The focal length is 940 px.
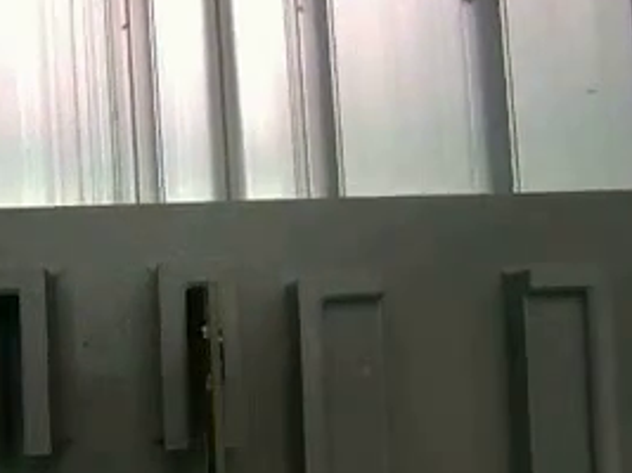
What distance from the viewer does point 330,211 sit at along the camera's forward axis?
0.665 feet

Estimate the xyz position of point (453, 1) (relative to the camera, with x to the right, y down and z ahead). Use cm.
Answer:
(3.0, -5.3, 22.4)

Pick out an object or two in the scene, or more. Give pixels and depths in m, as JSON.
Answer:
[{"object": "slotted post", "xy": [181, 358], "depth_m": 0.178}]

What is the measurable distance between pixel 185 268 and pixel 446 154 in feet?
0.23

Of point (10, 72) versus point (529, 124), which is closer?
point (10, 72)

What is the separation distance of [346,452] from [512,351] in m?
0.04

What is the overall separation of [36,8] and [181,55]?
34 mm

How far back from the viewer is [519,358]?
20.2 centimetres

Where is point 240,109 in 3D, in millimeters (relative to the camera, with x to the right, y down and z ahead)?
(-17, -28, 211)

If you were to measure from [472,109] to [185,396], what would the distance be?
9.5cm

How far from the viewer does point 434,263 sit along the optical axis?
205 millimetres

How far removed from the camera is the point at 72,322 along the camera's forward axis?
0.19 m

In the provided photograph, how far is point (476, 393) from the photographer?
204mm

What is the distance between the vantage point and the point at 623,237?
21.6cm

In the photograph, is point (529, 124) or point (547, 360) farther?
point (529, 124)

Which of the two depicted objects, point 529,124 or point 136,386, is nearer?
point 136,386

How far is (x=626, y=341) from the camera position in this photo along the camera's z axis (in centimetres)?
21.3

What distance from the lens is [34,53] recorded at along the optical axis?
0.20m
